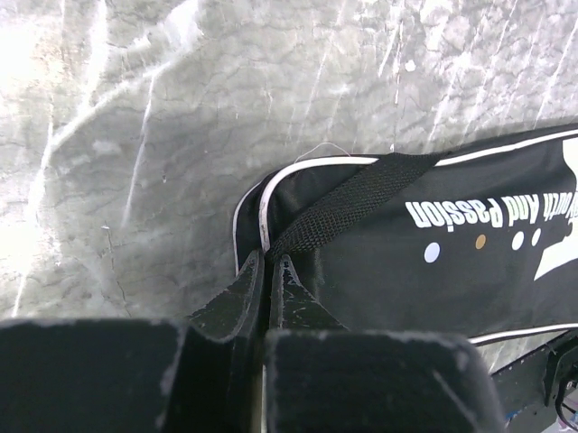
What's the camera depth reading for the spot at pixel (51, 195)?
Options: 23.0 cm | 12.5 cm
=> 12.5 cm
Of the spot at pixel (211, 60) and the spot at pixel (358, 253), which sits deeper in the scene?
Options: the spot at pixel (358, 253) | the spot at pixel (211, 60)
=> the spot at pixel (358, 253)
Say the depth of the spot at pixel (204, 121).
Options: 14.5 cm | 25.3 cm
=> 14.5 cm
